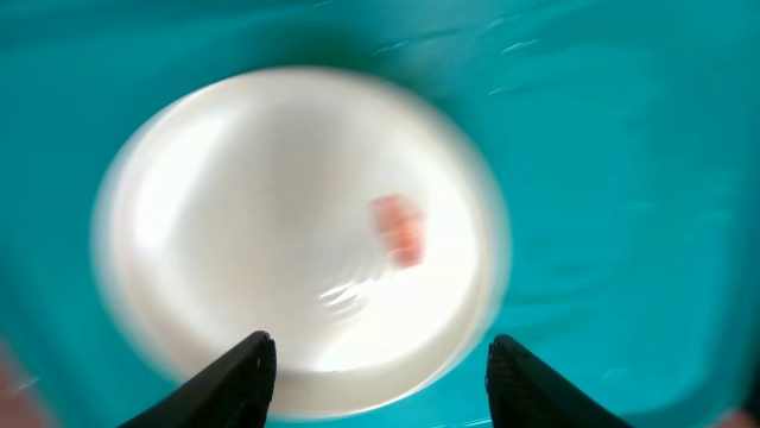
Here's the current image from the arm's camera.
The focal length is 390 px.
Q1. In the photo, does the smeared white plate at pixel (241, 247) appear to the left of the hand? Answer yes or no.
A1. Yes

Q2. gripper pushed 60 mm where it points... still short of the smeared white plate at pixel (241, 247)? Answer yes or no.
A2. Yes

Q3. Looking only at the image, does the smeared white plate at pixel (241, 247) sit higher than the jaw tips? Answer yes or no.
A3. Yes

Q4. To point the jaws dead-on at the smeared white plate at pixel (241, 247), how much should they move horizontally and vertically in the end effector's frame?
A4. 72 mm to the left / 31 mm down

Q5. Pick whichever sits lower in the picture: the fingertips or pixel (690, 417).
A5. Pixel (690, 417)

